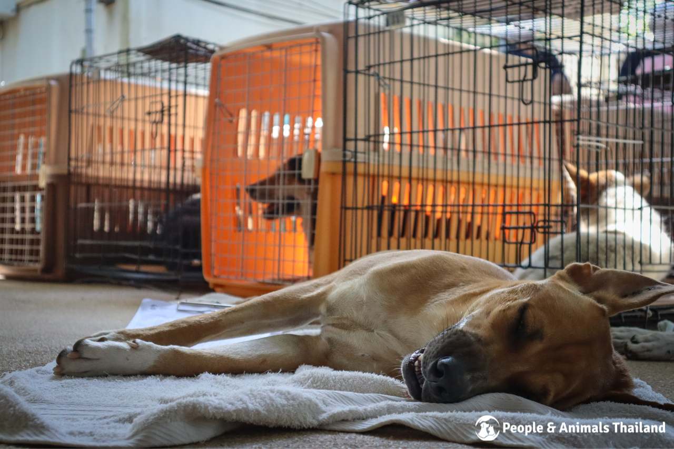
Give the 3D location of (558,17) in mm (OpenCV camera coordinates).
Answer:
(977, -915, 3086)

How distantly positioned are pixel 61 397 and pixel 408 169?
2336mm

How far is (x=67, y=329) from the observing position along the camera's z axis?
2590mm

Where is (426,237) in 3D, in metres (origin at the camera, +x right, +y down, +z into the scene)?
(0.46, 0.07, 3.62)

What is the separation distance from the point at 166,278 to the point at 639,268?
9.35 ft

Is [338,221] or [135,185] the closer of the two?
[338,221]

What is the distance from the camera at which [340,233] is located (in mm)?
3373

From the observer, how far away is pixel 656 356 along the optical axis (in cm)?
239

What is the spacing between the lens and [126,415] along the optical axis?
1.32m

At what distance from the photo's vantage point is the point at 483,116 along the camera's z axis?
3.84 metres

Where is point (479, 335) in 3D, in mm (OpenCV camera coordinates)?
(290, 226, 1426)

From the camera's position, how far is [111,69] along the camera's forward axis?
4.61 m

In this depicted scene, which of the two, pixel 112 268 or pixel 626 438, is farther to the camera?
pixel 112 268

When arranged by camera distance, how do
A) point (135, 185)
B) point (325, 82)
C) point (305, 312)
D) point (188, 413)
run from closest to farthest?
point (188, 413), point (305, 312), point (325, 82), point (135, 185)

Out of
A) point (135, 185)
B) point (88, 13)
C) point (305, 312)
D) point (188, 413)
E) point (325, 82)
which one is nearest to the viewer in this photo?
point (188, 413)

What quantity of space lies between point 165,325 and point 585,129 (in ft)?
13.3

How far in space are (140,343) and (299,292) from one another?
507 mm

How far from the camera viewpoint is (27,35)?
318 inches

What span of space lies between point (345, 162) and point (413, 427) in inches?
84.6

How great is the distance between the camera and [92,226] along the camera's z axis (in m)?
4.89

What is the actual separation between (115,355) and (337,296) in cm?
63

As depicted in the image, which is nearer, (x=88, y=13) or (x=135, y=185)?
(x=135, y=185)

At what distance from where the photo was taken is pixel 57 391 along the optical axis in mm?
1487
